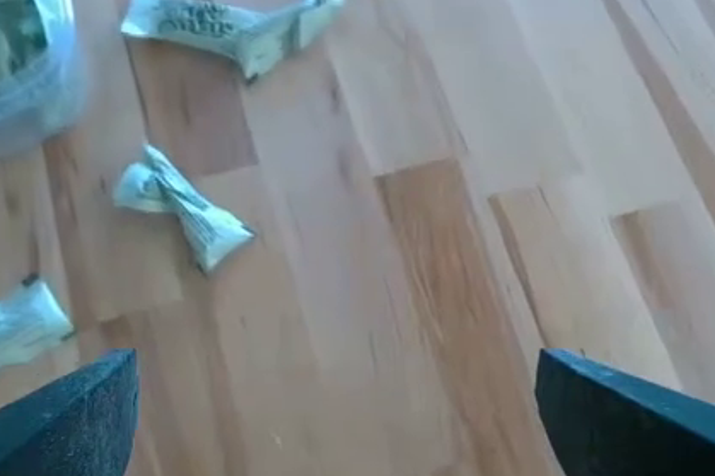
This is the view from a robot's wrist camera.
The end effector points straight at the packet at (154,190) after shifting 65 millimeters left and 10 millimeters up.
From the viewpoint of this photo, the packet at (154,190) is 219 millimeters away.
